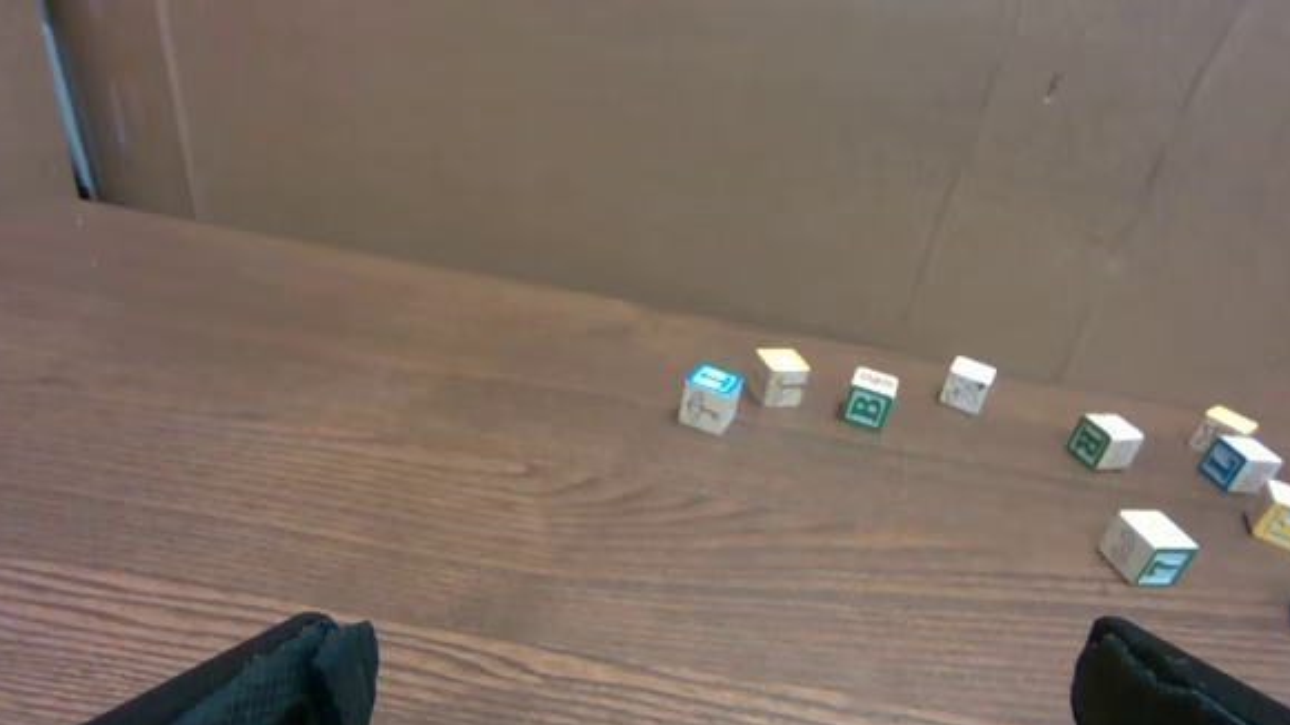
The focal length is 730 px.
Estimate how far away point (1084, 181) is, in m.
0.556
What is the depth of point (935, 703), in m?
0.308
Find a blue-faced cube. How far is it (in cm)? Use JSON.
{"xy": [1146, 545], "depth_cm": 39.2}
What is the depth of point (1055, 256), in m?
0.588
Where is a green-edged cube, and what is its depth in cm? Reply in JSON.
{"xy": [875, 385], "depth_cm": 49.5}
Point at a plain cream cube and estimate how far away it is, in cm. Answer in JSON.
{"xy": [973, 376], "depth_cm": 54.2}
